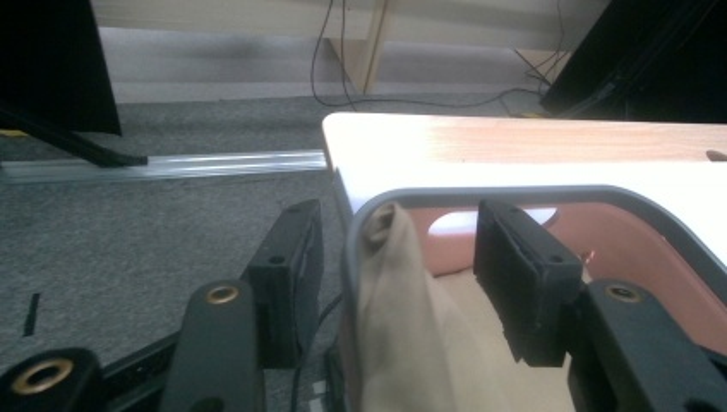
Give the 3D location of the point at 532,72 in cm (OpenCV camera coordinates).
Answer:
(93.8, -74.1, 206.3)

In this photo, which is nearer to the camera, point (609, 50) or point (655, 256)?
point (655, 256)

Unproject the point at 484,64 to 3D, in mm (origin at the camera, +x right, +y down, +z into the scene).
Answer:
(650, -765, 2003)

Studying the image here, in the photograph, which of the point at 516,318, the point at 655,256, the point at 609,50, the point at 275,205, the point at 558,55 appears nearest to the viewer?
the point at 516,318

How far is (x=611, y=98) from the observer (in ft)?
4.660

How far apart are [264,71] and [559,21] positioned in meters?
1.262

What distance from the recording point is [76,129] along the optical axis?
0.959m

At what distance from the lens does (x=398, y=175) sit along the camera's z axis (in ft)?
1.030

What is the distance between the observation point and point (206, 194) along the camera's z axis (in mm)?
1064

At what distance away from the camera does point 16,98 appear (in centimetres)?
86.9

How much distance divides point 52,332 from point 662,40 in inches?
75.26

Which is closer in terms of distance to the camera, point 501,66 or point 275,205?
point 275,205

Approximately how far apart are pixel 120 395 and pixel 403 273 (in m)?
0.071

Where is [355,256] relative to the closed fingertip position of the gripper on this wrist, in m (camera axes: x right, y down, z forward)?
(-0.013, 0.011, 0.020)

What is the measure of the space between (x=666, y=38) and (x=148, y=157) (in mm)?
1702

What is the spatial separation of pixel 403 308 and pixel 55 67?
3.533 ft

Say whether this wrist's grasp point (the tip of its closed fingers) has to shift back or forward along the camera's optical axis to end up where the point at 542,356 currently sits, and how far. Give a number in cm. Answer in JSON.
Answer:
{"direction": "back", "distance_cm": 3.6}

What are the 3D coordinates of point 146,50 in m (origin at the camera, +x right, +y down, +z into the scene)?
(-0.837, -0.598, 1.421)

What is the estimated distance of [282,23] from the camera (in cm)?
121.5

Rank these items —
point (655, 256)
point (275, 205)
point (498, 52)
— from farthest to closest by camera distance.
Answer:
point (498, 52) > point (275, 205) > point (655, 256)

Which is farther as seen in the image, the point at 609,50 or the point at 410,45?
the point at 410,45

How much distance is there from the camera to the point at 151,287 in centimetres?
86.4

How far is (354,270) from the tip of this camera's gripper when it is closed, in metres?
0.023

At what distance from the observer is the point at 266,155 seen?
1191 millimetres

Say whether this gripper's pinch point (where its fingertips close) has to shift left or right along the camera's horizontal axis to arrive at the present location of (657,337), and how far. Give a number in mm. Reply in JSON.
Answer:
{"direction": "right", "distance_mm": 36}

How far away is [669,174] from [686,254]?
27.7cm

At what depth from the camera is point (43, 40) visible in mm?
787
